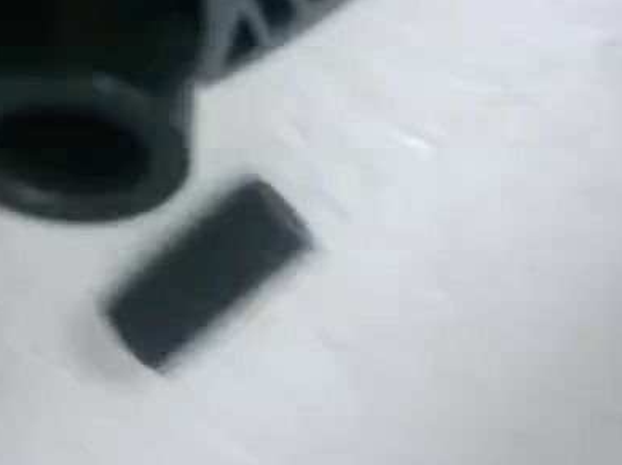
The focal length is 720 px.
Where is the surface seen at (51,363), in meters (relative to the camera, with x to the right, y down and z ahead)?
(-0.093, 0.047, 0.254)

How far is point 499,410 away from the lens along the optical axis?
0.258 metres

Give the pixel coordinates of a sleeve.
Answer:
[67, 121]

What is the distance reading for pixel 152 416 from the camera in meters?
0.255

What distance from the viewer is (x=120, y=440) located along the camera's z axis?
25.3 cm

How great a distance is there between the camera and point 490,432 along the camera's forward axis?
258 millimetres

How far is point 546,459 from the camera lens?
0.851ft

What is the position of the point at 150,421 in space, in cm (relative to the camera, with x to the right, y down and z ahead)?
(-5.7, 6.7, 25.5)

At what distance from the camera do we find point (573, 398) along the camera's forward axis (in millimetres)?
260

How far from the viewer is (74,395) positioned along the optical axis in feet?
0.831

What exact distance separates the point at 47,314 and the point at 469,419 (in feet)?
0.505

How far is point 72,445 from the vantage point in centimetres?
25.2

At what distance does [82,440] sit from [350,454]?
0.309 feet
